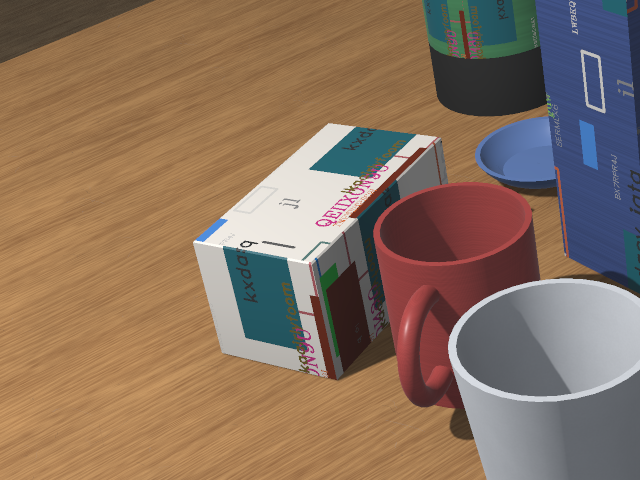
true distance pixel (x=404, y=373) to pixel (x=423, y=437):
4.9 centimeters
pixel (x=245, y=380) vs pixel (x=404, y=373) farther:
pixel (x=245, y=380)
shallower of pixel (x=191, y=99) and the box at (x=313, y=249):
the box at (x=313, y=249)
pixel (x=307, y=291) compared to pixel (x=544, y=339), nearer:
pixel (x=544, y=339)
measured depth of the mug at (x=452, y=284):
65.9 centimeters
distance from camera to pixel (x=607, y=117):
70.7 centimeters
